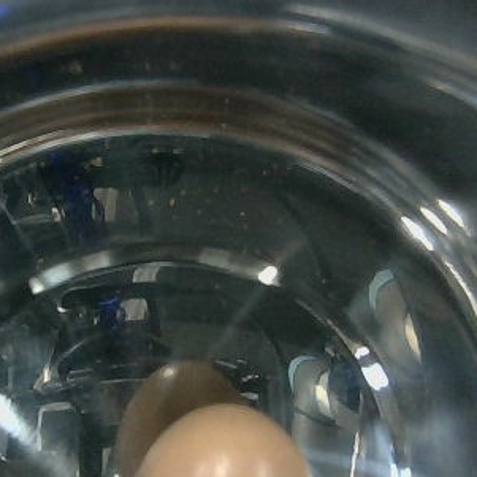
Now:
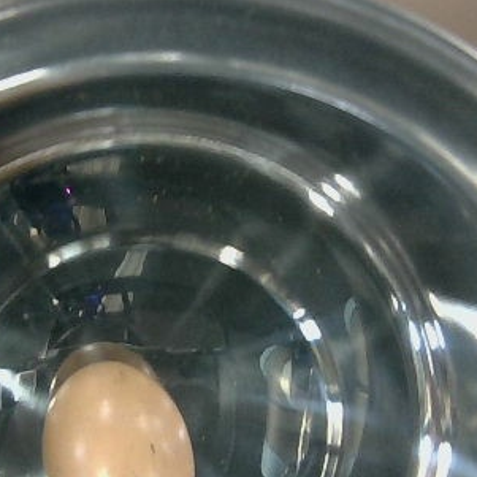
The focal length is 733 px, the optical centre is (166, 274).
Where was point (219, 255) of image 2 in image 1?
[257, 270]
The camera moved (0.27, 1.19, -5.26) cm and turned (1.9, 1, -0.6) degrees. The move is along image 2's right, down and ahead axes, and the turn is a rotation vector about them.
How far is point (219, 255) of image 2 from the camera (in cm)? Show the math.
Same point in image 1: (257, 270)
Lens distortion: small
Corrected for the turn = (257, 270) rotated by (-1.9, -1, 0.6) degrees = (244, 295)
Disparity in y = 295 - 255 = 40 px
Pixels from centre = 295 - 274 = 21 px
Depth = (focal length · move down - pixels from centre · move ahead) / disparity = (733 · 1.19 - 21 · (-5.26)) / 40 = (872.27 - (-110.46)) / 40 = 982.73 / 40 = 24.6 cm
